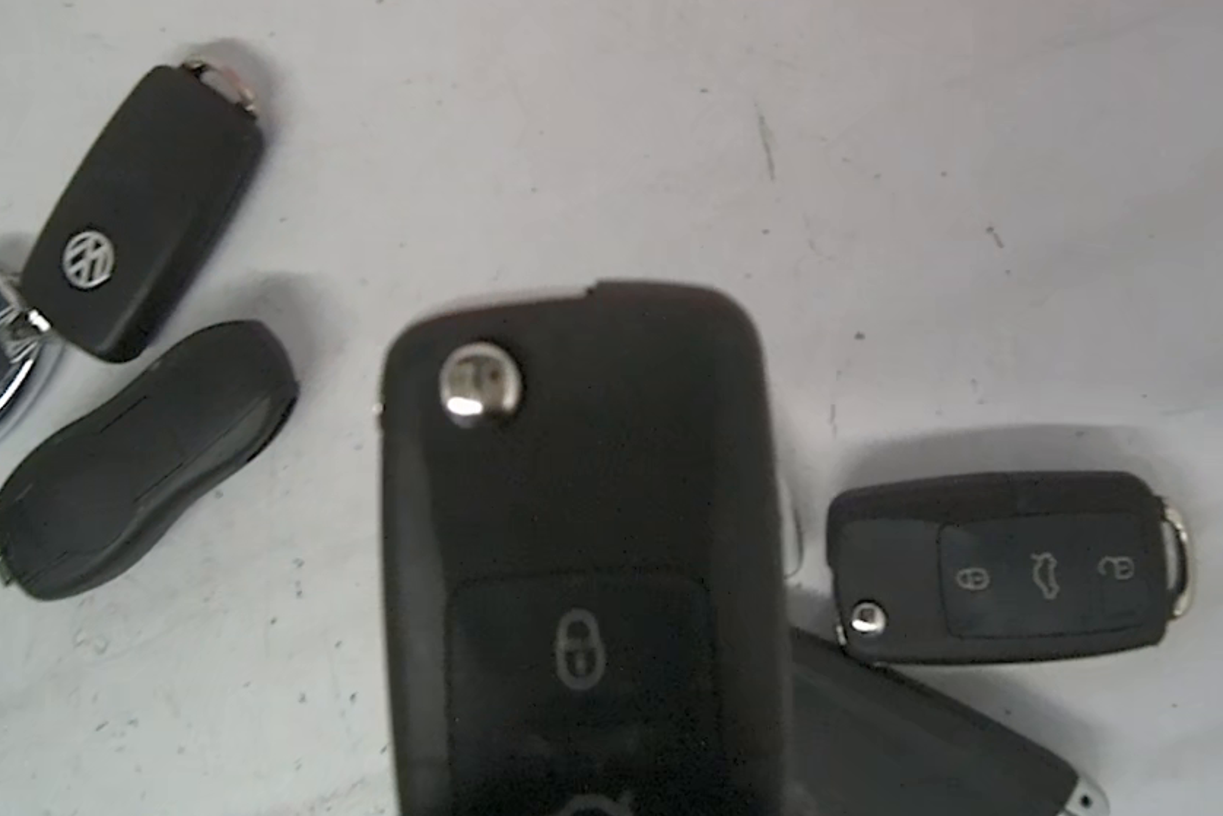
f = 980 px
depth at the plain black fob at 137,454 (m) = 0.214
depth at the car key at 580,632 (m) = 0.080
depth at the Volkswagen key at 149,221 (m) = 0.223
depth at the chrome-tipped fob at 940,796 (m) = 0.190
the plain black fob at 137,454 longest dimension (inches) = 3.1
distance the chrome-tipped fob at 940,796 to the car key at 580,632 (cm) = 14.2
